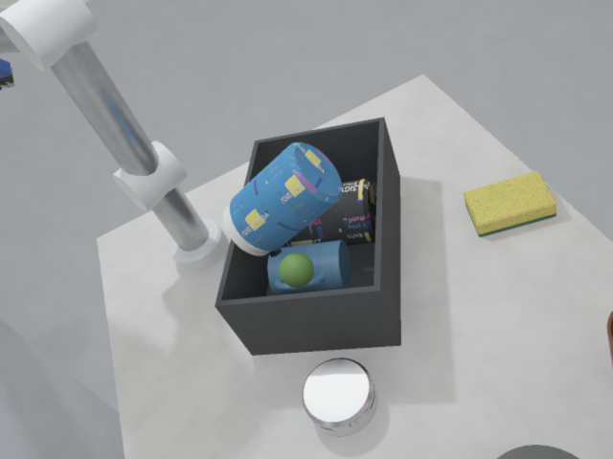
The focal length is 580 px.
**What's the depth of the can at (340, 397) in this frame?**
25.9 inches

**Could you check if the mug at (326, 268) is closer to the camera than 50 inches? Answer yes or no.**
yes

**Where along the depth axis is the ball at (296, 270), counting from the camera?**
27.2 inches

